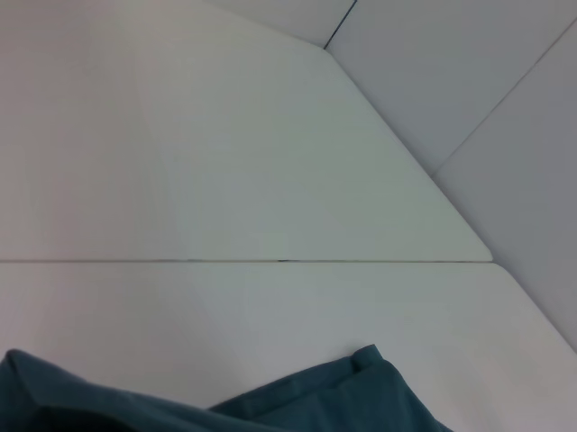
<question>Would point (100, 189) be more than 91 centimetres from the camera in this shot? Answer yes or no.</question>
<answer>no</answer>
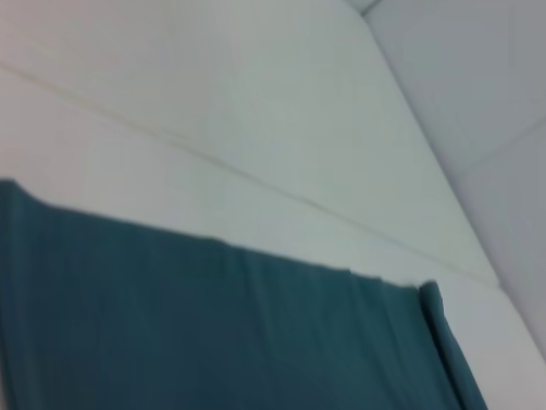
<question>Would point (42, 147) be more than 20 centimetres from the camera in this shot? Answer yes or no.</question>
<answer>yes</answer>
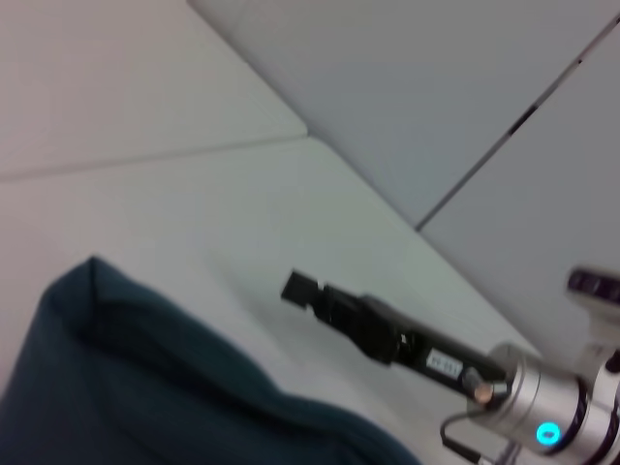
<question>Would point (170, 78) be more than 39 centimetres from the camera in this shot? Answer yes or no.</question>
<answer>yes</answer>
